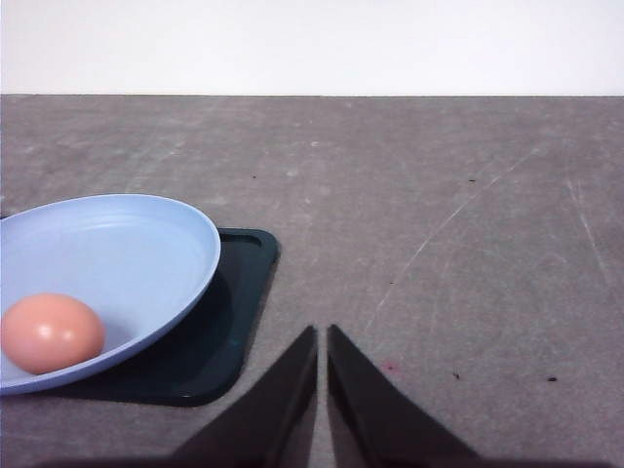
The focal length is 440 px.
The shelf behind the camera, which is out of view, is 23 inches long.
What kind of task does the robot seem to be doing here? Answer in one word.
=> Tidying
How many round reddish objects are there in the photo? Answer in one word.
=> One
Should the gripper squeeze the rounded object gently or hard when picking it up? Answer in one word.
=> Gently
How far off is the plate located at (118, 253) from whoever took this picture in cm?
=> 34.1
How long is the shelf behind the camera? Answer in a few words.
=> 23 inches long
